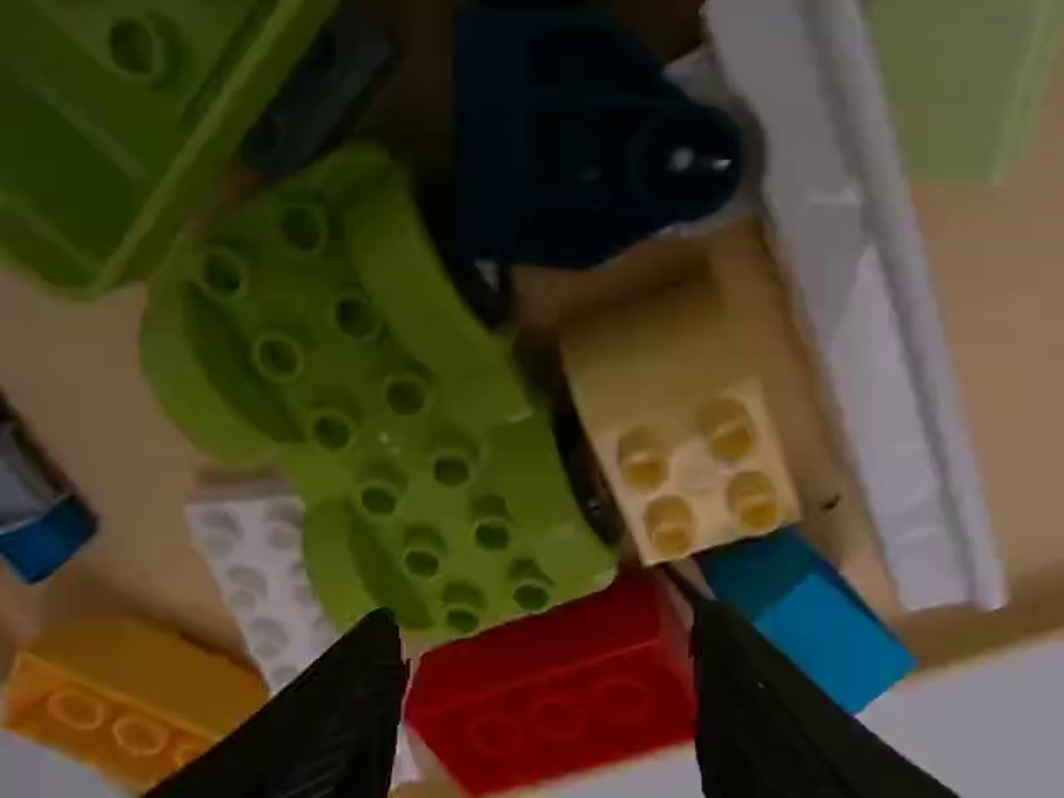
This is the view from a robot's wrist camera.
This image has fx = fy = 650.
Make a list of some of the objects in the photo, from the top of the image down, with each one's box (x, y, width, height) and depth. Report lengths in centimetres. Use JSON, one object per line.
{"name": "green toy brick", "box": [0, 0, 336, 298], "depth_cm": 9.9}
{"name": "dark blue toy piece", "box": [241, 0, 153, 180], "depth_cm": 10.2}
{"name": "green toy brick", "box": [868, 0, 196, 181], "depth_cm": 8.0}
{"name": "white plastic strip", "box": [705, 0, 301, 610], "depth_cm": 8.1}
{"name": "dark blue toy piece", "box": [456, 7, 289, 262], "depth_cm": 8.6}
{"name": "green toy brick", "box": [141, 145, 474, 495], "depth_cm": 10.8}
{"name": "beige toy brick", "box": [562, 271, 238, 293], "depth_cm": 11.7}
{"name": "dark blue toy piece", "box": [0, 397, 96, 187], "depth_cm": 14.7}
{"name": "white toy brick", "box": [186, 482, 233, 304], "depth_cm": 14.5}
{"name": "blue toy brick", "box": [0, 497, 96, 87], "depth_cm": 14.7}
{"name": "blue toy brick", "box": [697, 527, 219, 186], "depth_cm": 11.6}
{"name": "red toy brick", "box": [406, 574, 291, 221], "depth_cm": 14.0}
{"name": "orange toy brick", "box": [5, 618, 261, 172], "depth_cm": 15.3}

